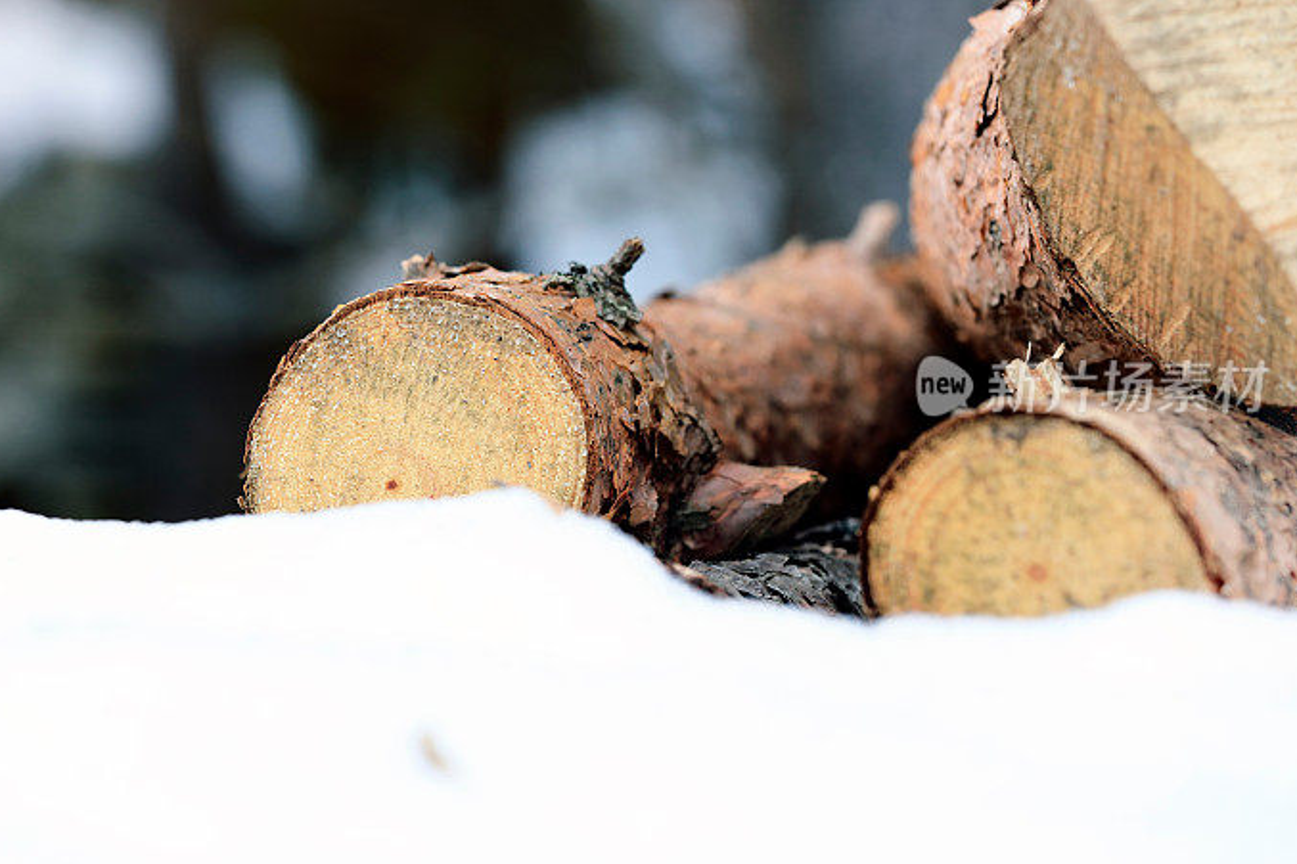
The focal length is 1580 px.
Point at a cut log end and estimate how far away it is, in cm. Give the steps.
Position in the image: (1023, 523)
Edge pixels: (866, 527), (1184, 523)
Size in the image = sqrt((1184 - 866)^2 + (527 - 523)^2) = 318 px
Real size: about 11.5 cm
Depth = focal length * real size / size in the image = 1580 * 11.5 / 318 = 57.1 cm
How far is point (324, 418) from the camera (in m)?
0.71
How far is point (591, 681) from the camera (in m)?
0.54
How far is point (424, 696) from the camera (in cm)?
53.5
